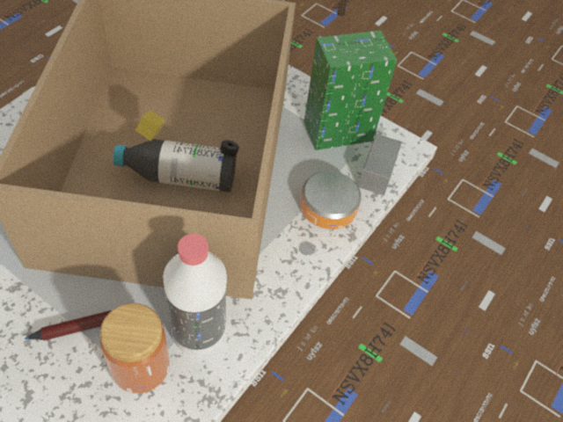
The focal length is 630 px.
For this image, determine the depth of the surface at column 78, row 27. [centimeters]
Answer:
86.8 cm
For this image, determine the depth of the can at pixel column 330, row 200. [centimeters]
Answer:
87.6 cm
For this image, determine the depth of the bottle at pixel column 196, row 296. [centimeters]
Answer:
65.2 cm
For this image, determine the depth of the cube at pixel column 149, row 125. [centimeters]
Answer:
87.0 cm
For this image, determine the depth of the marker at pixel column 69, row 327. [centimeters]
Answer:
75.6 cm
